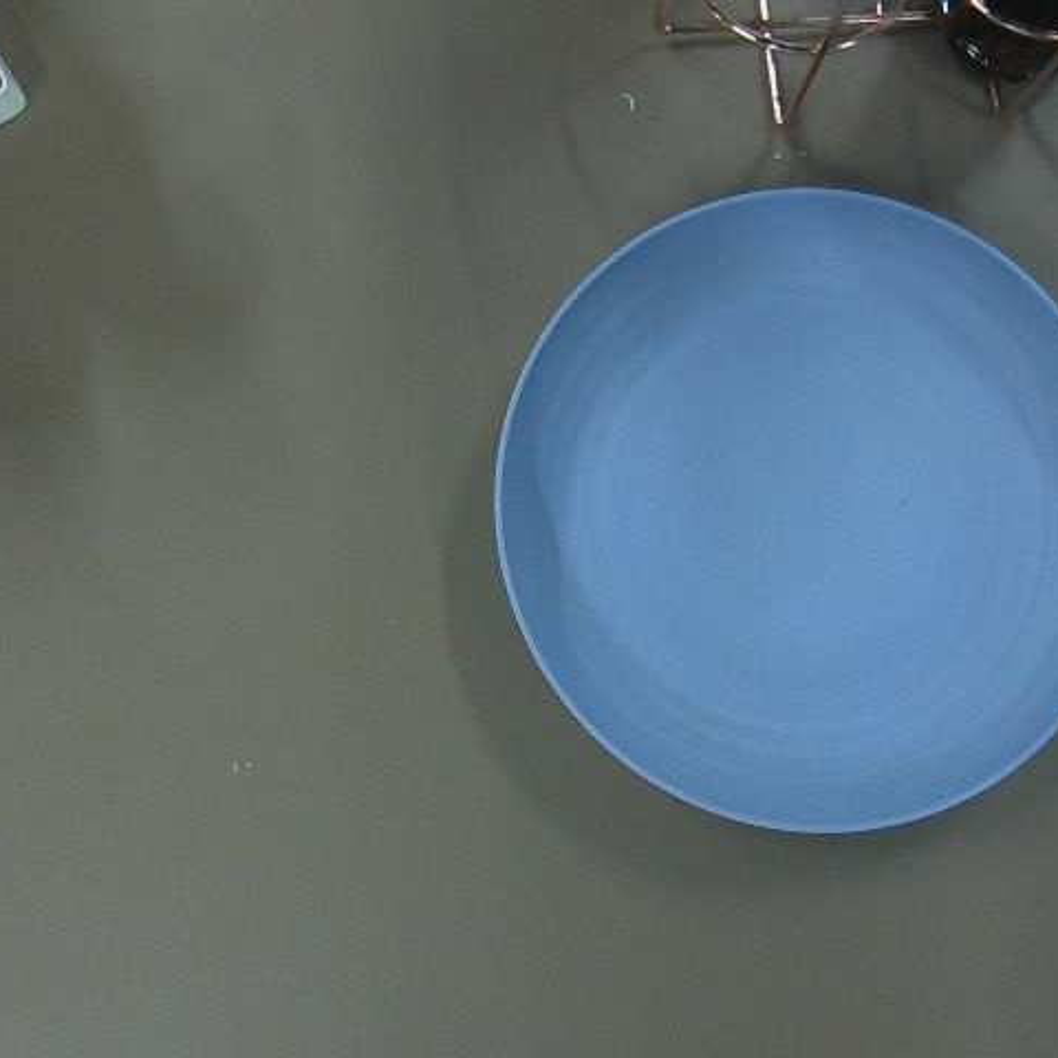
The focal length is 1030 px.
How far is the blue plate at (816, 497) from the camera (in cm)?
36.6
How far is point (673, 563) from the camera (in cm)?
37.5
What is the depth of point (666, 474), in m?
0.379
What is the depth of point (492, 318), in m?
0.383
